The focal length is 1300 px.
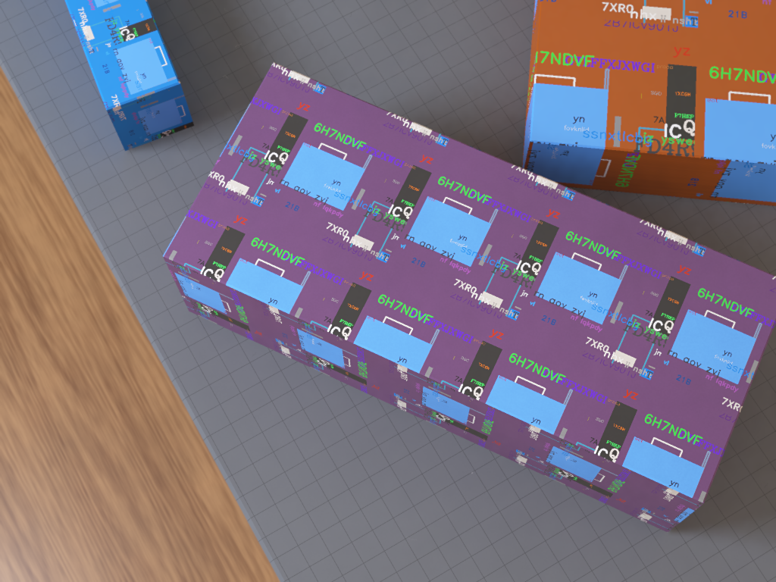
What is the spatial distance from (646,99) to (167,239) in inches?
9.68

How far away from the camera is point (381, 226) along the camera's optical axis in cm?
57.4

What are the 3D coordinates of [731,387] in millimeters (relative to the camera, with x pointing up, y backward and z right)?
(-41, -549, 145)

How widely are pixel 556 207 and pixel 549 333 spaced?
5.9cm

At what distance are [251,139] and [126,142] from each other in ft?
0.344

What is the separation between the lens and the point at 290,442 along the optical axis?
2.038ft

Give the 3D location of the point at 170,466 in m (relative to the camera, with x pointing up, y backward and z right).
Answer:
(-0.179, -1.328, -0.221)

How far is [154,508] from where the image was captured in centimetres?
131.4

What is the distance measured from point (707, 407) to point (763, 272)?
0.219 feet

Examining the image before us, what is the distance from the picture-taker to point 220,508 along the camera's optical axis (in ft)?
4.308

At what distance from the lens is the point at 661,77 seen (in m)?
0.629

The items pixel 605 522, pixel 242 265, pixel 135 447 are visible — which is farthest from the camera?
pixel 135 447

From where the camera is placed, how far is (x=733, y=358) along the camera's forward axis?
0.553 m

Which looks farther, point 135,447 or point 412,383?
point 135,447

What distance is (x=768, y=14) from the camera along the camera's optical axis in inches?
25.22

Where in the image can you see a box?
[477,296]

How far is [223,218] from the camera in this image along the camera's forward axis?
576mm

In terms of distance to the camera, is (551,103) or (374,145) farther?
(551,103)
